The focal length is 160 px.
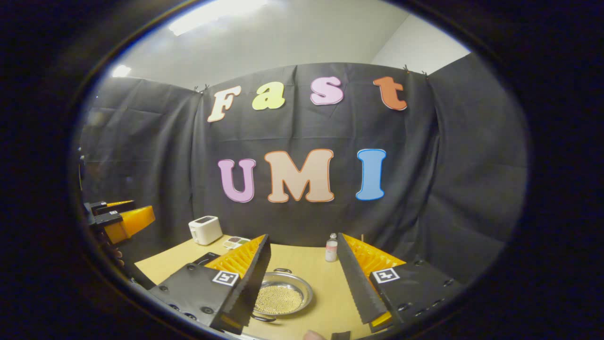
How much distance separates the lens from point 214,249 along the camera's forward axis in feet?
2.24

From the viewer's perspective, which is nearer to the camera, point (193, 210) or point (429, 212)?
point (429, 212)

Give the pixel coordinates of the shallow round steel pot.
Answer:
(282, 296)

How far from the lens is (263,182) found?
2.688 feet

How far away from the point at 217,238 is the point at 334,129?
41.68 inches

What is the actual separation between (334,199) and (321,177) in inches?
5.71

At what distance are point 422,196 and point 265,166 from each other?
0.95 metres

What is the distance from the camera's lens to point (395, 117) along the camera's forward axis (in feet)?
2.25

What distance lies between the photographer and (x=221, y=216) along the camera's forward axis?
852 mm

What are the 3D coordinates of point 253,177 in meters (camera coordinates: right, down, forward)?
(-0.279, 0.023, 0.816)

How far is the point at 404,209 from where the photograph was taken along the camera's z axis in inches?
28.17

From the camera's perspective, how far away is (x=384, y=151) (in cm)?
71.8

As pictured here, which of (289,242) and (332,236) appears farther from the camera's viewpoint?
(289,242)

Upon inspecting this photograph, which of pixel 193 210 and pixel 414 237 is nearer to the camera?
pixel 414 237

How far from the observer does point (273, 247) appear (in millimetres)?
797

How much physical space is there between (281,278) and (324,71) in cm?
122.7

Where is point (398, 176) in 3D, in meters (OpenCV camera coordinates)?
(0.525, 0.019, 0.712)

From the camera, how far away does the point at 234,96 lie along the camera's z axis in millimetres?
774
